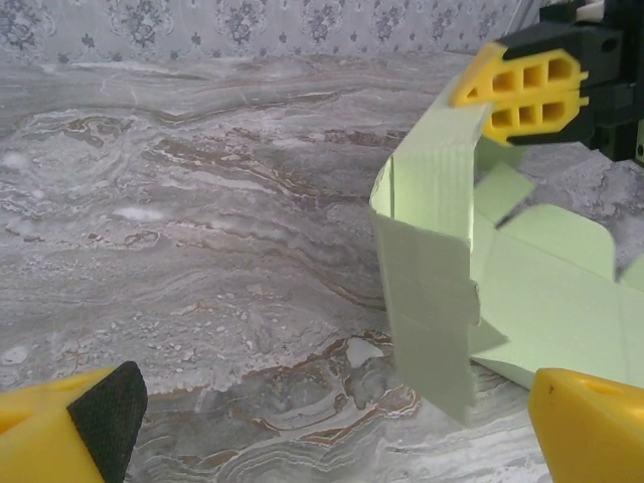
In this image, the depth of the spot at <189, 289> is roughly 0.240 m.
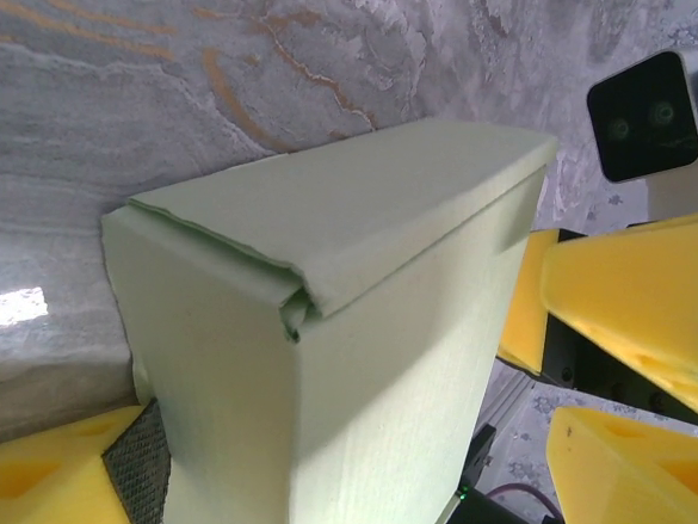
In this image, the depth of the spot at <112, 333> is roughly 0.084 m.
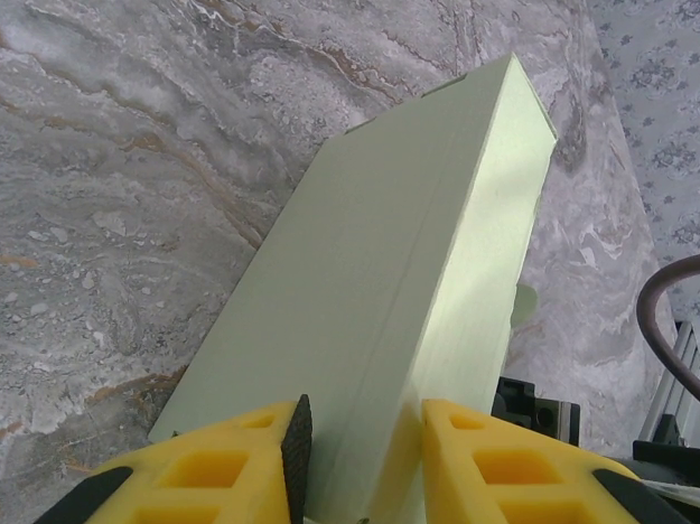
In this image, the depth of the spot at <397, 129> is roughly 0.170 m.
